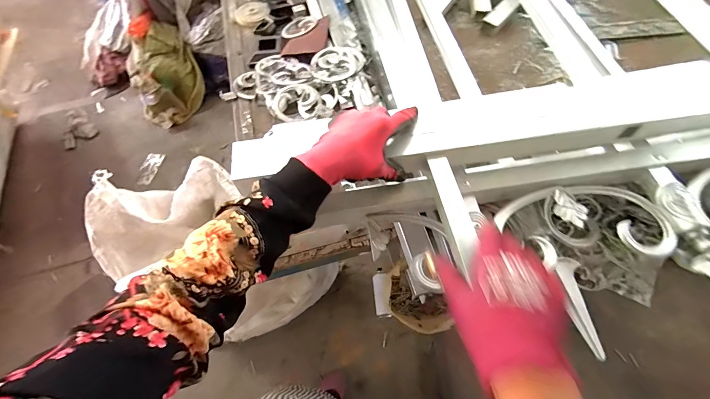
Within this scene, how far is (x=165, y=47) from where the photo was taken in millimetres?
1762

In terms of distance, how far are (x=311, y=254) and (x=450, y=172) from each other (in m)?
0.291

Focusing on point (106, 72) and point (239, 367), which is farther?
point (106, 72)

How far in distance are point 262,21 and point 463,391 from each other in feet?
4.239

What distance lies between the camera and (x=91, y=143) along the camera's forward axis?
178.0cm

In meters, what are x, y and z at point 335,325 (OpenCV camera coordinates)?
(-0.077, 0.489, 1.263)

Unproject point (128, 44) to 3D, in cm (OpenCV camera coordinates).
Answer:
(-127.5, -87.4, 183.1)

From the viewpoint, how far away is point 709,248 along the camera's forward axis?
39.9cm

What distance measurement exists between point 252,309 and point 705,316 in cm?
161.4

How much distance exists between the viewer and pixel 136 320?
24.1cm

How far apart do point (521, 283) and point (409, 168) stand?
21.6 centimetres

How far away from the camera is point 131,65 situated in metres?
1.814

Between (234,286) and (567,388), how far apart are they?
0.909 ft

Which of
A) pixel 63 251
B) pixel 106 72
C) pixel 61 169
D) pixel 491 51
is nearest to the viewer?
pixel 491 51

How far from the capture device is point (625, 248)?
50.39 inches

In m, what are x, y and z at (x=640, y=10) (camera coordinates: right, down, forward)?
(0.739, -0.491, 0.842)

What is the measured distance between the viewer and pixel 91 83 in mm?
1950

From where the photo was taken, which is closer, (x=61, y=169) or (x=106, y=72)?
(x=61, y=169)

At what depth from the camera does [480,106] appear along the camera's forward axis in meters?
0.553

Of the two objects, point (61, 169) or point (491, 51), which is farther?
point (61, 169)

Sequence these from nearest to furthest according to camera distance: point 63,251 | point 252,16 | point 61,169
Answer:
1. point 252,16
2. point 63,251
3. point 61,169

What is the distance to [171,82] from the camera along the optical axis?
1.783 metres

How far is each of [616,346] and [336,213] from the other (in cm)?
128.6
